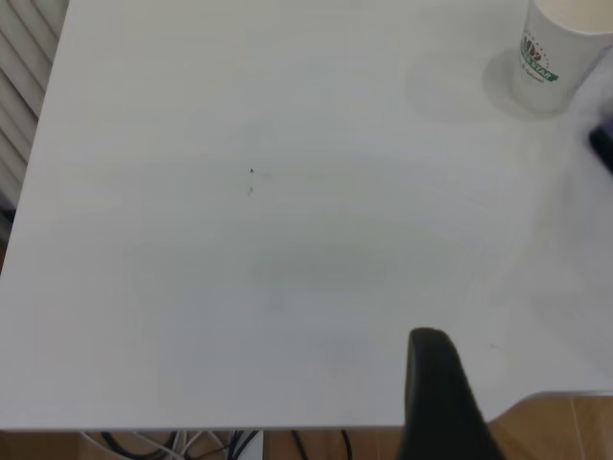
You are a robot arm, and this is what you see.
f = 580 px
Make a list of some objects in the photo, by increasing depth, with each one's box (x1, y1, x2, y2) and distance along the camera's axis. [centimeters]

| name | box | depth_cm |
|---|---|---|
| white paper cup | [511, 0, 613, 112] | 50.0 |
| white radiator | [0, 0, 68, 208] | 84.6 |

